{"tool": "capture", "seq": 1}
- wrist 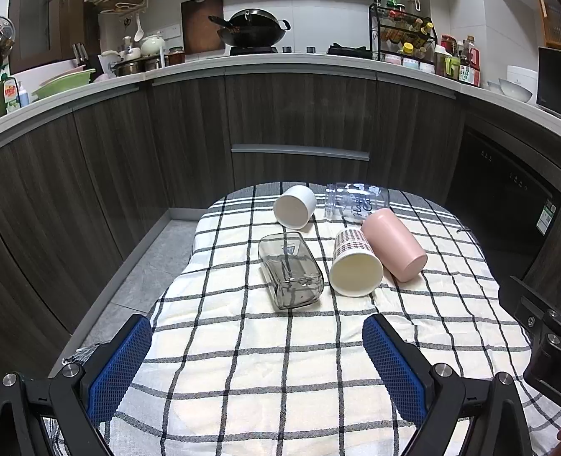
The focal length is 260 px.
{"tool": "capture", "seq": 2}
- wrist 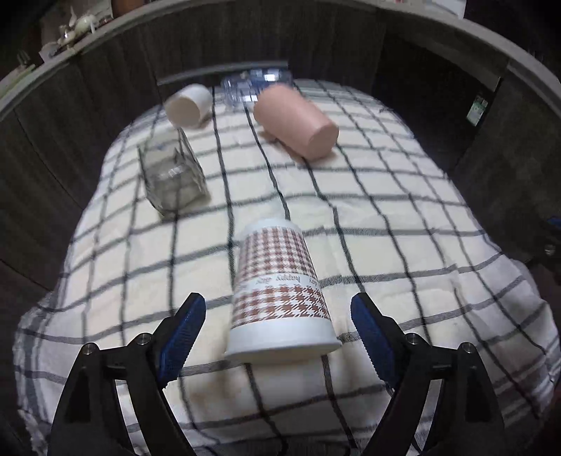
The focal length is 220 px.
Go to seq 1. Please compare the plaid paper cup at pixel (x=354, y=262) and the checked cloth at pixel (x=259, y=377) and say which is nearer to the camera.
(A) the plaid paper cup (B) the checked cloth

(B) the checked cloth

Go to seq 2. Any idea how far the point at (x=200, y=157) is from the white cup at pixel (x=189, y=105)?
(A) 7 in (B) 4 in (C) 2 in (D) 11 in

(B) 4 in

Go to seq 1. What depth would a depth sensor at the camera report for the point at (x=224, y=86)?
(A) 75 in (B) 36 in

(B) 36 in

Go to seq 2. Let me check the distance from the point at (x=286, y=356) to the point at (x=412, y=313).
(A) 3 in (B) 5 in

(B) 5 in

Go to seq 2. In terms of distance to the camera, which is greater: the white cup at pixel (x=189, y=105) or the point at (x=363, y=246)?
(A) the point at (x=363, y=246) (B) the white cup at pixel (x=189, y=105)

(B) the white cup at pixel (x=189, y=105)

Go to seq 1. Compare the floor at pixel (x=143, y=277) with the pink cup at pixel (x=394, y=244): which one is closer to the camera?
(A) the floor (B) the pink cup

(B) the pink cup

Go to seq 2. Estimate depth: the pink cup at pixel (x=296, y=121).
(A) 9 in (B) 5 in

(A) 9 in

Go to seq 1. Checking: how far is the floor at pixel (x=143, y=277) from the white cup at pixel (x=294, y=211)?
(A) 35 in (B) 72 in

(A) 35 in

